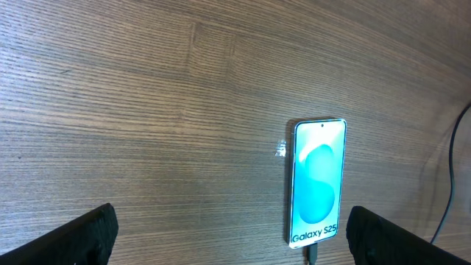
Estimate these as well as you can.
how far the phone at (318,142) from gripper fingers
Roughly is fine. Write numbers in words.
Nineteen centimetres.
